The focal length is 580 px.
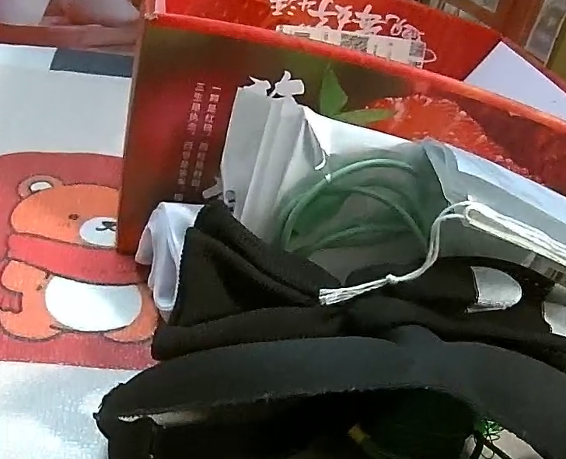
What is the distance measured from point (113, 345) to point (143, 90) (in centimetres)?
11.1

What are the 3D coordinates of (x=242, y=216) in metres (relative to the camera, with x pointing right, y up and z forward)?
(-0.017, 0.006, 0.249)

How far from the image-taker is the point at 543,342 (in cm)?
21.9

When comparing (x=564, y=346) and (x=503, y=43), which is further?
(x=503, y=43)

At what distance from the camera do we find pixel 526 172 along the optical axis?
0.289 m

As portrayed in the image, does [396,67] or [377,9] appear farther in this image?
[377,9]

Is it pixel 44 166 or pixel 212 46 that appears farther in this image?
pixel 44 166

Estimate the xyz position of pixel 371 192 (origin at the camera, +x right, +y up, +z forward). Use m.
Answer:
(0.037, 0.016, 0.246)

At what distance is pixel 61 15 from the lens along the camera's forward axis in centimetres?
62.5

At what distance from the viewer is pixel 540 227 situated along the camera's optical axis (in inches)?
8.45

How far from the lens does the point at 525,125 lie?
27.4 cm

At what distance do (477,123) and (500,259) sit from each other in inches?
2.83

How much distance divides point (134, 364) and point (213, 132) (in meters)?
0.107

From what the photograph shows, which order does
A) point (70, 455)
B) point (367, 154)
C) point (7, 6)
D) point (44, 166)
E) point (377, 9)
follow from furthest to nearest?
point (7, 6), point (377, 9), point (44, 166), point (367, 154), point (70, 455)

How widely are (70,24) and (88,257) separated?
46.2 centimetres

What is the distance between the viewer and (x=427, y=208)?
0.242 meters

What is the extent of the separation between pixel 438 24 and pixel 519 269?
11.54 inches

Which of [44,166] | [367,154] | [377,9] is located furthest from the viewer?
[377,9]

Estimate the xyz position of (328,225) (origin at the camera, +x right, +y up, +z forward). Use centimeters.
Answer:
(2.0, 0.2, 25.2)

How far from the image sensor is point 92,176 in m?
0.343

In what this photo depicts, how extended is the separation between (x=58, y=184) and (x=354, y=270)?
18.3 cm

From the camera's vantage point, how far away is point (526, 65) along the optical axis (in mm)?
432

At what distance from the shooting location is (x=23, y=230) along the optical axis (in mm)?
287
